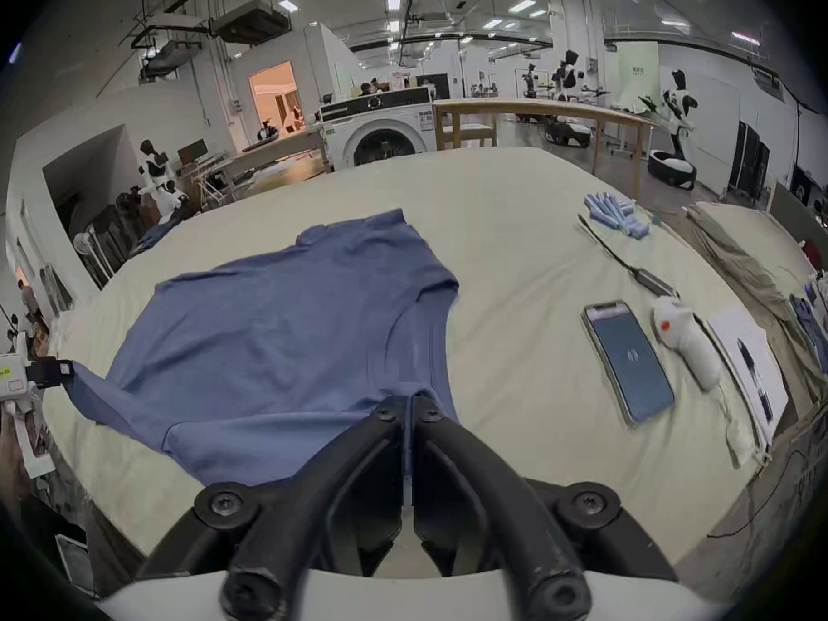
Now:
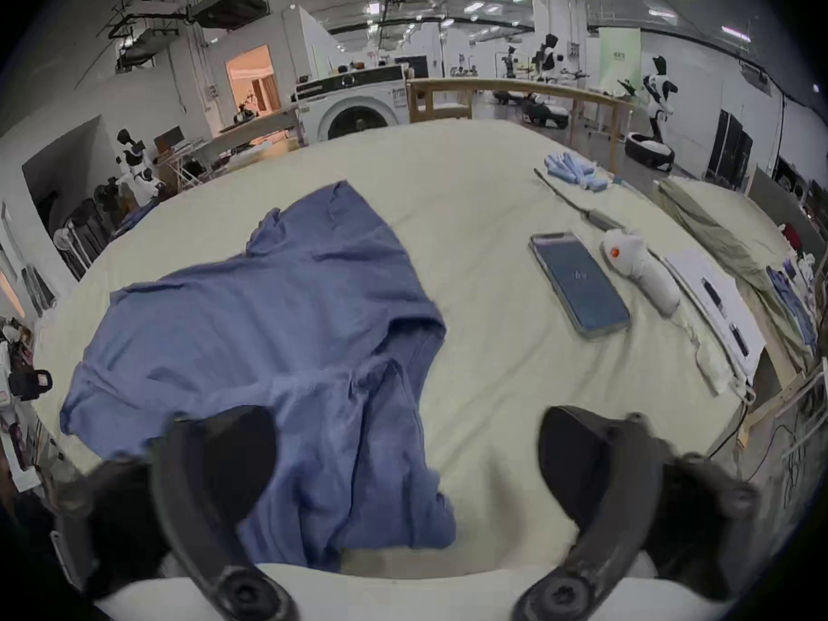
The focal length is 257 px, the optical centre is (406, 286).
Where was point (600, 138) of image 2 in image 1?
[623, 156]
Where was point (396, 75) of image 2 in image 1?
[422, 98]
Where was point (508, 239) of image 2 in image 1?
[560, 309]
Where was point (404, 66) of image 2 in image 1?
[430, 88]
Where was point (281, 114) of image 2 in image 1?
[306, 135]
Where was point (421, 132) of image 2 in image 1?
[452, 161]
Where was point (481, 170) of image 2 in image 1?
[523, 214]
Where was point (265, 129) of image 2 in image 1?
[291, 149]
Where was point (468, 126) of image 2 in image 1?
[502, 156]
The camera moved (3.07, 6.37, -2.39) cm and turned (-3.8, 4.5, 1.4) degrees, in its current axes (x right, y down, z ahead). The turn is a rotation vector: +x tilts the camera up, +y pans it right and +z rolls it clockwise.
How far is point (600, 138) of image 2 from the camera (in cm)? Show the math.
Same point in image 1: (623, 156)
Lens distortion: too large to triangulate
Estimated depth ≈ 276.7 cm
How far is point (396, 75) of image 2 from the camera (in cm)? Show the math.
Same point in image 1: (422, 98)
Lens distortion: too large to triangulate
Estimated depth ≈ 105.1 cm
